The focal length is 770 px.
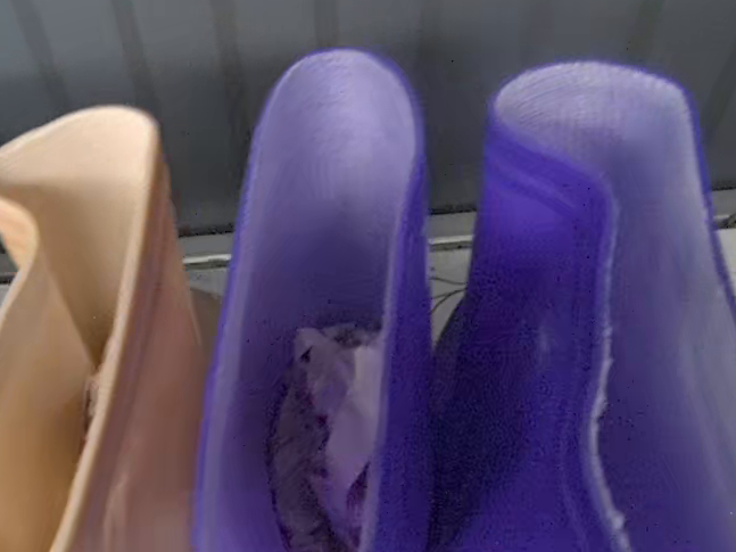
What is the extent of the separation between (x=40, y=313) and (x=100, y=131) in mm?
56

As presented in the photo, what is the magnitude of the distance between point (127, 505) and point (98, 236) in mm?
88

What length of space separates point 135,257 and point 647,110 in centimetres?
14.0

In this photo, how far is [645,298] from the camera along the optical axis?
20.4 cm

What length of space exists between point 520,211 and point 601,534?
9.3 centimetres

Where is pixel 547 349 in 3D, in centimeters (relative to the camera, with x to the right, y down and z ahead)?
(4.3, 1.9, 22.0)

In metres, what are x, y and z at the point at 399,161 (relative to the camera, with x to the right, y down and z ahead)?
(0.006, -0.031, 0.244)

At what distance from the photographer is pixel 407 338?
0.204m

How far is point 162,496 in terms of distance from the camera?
0.723 feet

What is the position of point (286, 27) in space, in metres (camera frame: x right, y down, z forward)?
(-0.052, -0.132, 0.459)

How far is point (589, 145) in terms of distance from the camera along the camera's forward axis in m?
0.231

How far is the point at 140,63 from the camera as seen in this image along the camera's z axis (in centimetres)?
46.2

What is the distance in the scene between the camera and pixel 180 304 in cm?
23.0

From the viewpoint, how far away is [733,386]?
18.8 cm

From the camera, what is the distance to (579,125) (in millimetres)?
235

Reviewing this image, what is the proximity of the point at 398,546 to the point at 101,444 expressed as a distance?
0.251ft

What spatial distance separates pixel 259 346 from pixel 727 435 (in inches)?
4.38

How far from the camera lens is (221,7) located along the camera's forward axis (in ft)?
1.452
